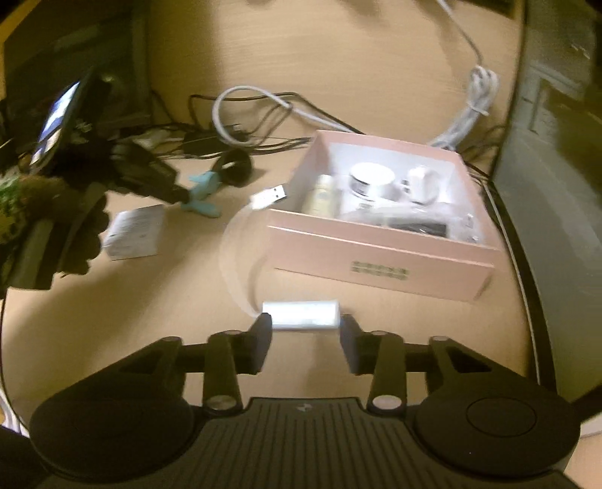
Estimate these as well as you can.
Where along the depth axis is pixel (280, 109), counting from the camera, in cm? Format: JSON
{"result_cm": 46.5}

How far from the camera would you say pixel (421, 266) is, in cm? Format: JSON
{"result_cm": 22.7}

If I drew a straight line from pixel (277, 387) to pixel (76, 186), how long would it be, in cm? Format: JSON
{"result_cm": 22.7}

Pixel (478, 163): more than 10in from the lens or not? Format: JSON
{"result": true}

